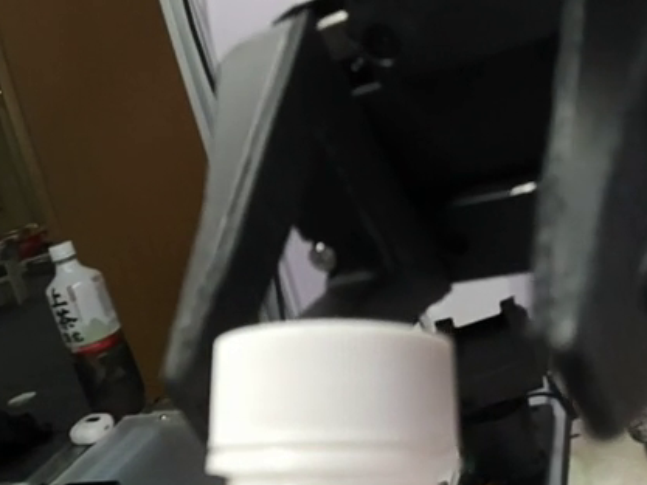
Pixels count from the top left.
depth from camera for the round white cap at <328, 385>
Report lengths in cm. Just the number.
7.6
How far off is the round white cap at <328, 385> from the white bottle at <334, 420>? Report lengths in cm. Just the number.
0.4
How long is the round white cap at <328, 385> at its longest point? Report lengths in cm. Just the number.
2.6
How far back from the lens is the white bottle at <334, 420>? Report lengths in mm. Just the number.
74
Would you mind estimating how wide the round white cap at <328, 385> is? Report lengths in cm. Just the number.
1.3
